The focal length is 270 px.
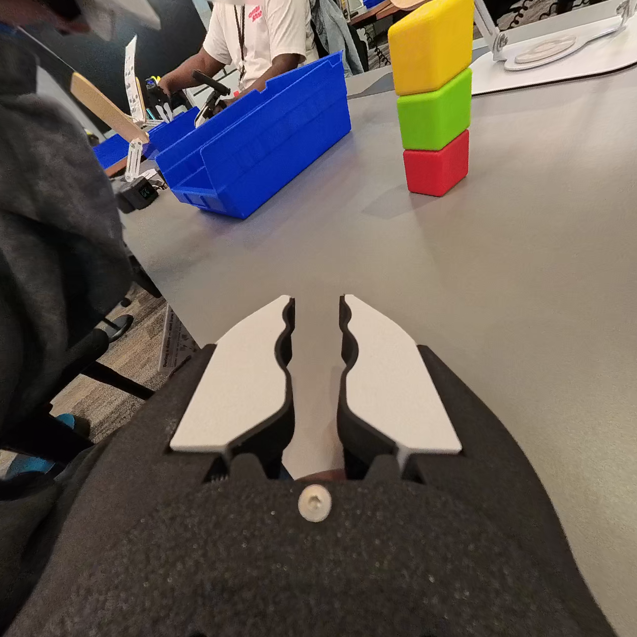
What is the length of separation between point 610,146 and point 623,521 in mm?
270

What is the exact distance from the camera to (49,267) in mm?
294

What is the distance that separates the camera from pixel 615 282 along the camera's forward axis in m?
0.149

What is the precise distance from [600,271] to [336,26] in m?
1.506

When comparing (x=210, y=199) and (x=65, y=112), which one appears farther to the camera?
(x=210, y=199)

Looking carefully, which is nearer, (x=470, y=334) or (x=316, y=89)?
(x=470, y=334)

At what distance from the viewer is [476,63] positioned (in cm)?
43.5

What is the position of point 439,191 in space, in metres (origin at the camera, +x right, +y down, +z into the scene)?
(0.115, -0.120, 0.253)

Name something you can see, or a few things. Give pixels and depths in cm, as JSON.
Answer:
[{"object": "grey bench", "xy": [448, 275], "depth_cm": 19.6}, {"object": "bin", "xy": [262, 138], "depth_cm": 36.8}]

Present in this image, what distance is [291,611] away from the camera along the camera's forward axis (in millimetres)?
38

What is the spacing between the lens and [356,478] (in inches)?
5.41

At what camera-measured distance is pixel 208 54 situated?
1333mm

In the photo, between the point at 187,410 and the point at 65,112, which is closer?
the point at 187,410

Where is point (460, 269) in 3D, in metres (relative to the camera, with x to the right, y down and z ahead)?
(0.104, -0.036, 0.196)

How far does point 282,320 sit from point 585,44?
533mm

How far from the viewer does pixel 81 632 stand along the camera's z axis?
3.6 centimetres

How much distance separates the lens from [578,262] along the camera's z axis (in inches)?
6.45

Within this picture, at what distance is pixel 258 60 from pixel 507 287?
1522mm
